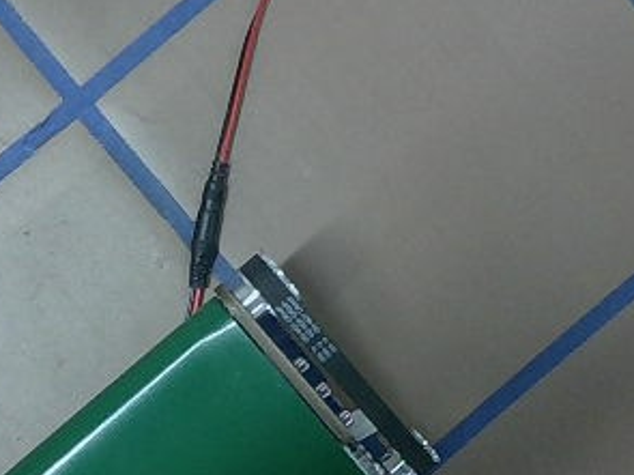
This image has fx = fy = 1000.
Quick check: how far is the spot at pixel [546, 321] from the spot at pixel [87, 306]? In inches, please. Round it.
9 inches
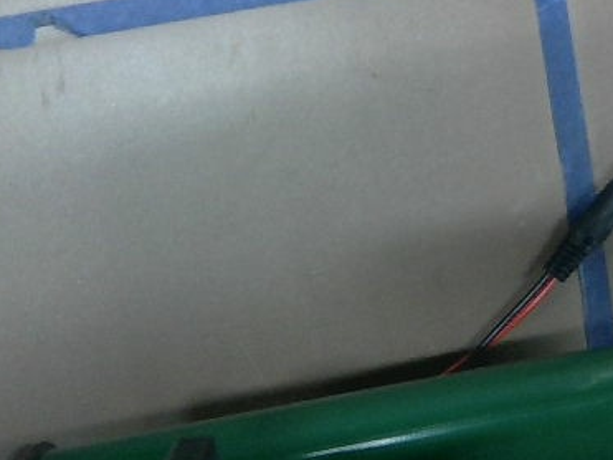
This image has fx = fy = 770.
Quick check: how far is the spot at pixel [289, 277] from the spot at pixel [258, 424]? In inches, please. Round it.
3 inches
